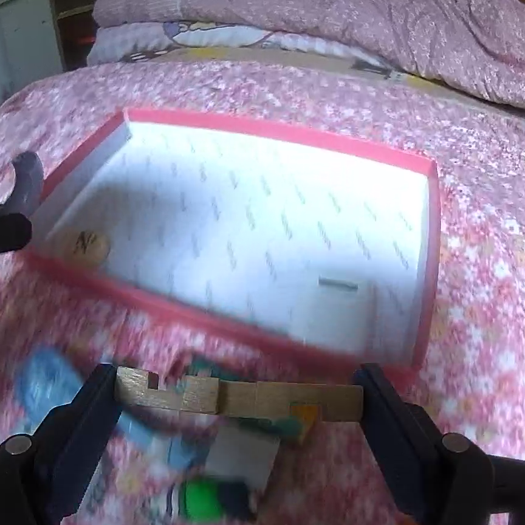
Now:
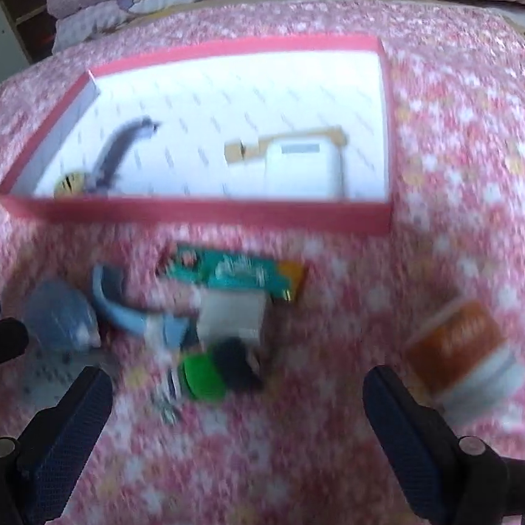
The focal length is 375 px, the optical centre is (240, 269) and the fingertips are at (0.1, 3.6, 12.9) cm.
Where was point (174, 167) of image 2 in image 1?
[199, 258]
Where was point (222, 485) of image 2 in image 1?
out of view
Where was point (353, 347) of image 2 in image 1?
[348, 495]
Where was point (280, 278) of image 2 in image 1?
[293, 421]
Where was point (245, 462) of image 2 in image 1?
out of view
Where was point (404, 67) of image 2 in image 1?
[449, 195]
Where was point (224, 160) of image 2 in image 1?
[253, 266]
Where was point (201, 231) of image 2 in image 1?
[217, 344]
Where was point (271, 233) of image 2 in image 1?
[289, 364]
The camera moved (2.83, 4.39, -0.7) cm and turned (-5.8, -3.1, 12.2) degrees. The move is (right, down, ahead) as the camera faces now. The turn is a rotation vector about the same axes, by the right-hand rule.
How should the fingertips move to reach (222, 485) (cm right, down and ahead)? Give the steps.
In image 1: out of view, so can't triangulate
Estimated depth ~ 14.7 cm
Right of the camera ~ -0.8 cm
Down from the camera ~ 9.7 cm
Offset = (right, down, depth) - fingertips = (-0.8, 9.7, 14.7) - (0.1, 3.6, 12.9) = (-0.9, 6.1, 1.8) cm
Between the fingers? no
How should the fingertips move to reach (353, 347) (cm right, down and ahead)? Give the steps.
In image 1: (348, 495)
Lens distortion: too large to triangulate
Estimated depth ~ 16.4 cm
Right of the camera ~ 5.2 cm
Down from the camera ~ 3.6 cm
Offset = (right, down, depth) - fingertips = (5.2, 3.6, 16.4) - (0.1, 3.6, 12.9) = (5.1, 0.0, 3.5) cm
Between the fingers? no
